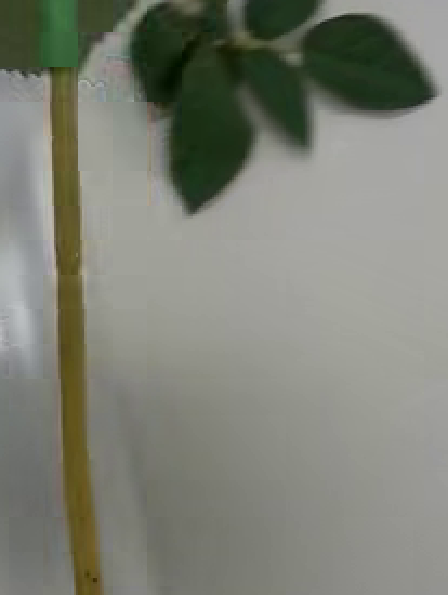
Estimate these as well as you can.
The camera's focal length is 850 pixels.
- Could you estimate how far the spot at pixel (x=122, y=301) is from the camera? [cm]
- 35.7 cm.
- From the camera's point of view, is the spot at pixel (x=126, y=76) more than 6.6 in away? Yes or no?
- Yes.
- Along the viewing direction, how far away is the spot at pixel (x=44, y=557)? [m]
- 0.295 m.
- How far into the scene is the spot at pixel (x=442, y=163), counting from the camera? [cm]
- 45.8 cm.
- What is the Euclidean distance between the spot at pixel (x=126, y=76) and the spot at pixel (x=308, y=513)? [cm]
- 21.8 cm.
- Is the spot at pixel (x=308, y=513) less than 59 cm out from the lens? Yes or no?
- Yes.
